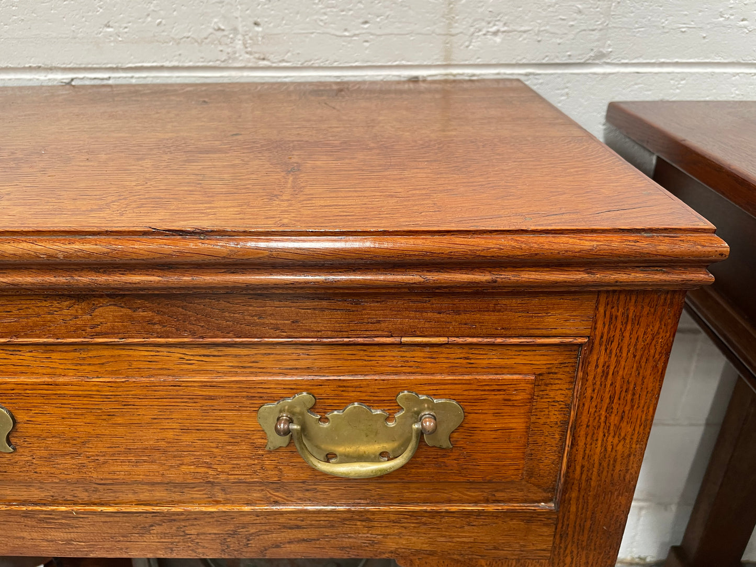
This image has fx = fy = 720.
How far does the curved brass handle loop @ x=360, y=432 extend at its longest? Reply in plain English. Answer: Looks like 0.125 m.
